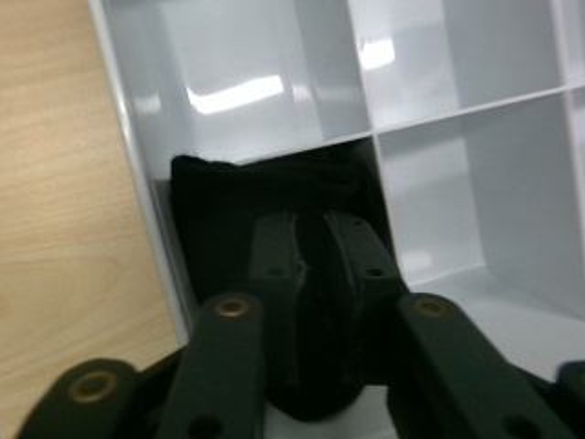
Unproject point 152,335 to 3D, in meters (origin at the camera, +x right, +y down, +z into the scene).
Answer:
(-0.060, 0.049, 0.165)

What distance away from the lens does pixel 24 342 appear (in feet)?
0.507

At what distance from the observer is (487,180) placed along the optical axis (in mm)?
171

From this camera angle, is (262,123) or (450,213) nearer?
(262,123)

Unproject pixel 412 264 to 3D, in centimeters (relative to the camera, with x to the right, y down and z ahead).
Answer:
(5.3, 2.0, 18.1)

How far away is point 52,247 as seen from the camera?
0.152 m

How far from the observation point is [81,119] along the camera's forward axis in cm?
14.8

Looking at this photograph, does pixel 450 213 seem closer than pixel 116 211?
No

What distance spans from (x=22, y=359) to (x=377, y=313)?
154 mm

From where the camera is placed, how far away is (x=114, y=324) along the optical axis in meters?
0.161

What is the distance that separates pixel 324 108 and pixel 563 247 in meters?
0.102

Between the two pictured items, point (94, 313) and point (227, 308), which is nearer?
point (227, 308)

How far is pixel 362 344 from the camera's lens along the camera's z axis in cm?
7.9

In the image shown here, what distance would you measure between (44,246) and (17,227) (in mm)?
12

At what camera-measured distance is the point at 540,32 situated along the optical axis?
0.416 feet

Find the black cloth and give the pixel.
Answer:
[222,211]

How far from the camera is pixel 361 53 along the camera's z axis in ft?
0.543

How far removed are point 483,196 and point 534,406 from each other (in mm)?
138
